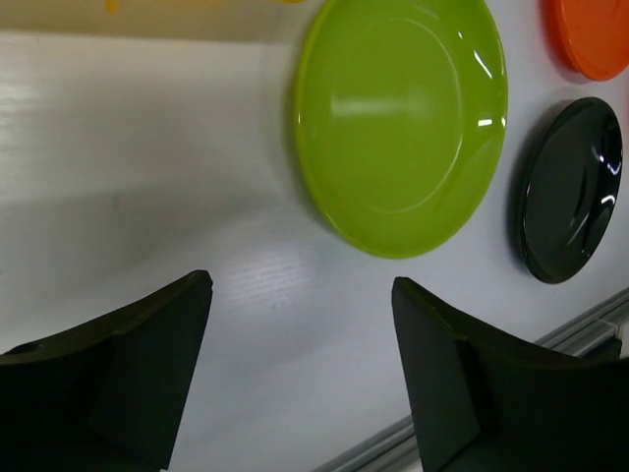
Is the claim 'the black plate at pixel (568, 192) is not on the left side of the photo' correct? yes
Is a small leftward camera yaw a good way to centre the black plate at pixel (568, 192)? no
